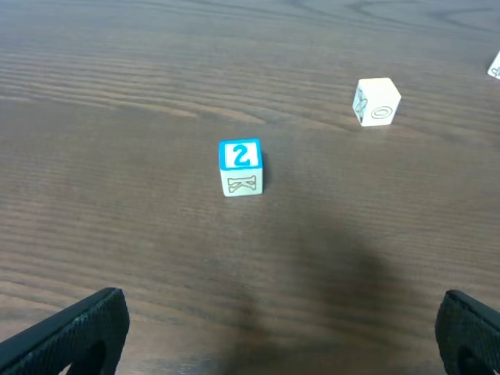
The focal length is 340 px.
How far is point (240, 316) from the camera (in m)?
0.20
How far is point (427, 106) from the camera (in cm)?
33.1
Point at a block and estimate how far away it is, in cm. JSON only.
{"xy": [241, 160], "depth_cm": 23.7}
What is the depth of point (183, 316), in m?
0.20
